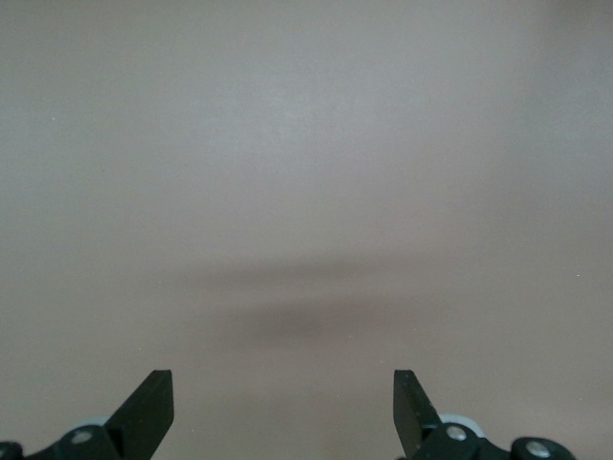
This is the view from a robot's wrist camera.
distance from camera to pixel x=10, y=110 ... 54.2cm
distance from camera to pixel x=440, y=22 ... 53.5cm
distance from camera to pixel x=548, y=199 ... 57.8cm
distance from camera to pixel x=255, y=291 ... 59.3cm
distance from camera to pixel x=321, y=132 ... 55.6cm
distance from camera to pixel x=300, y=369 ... 61.5cm
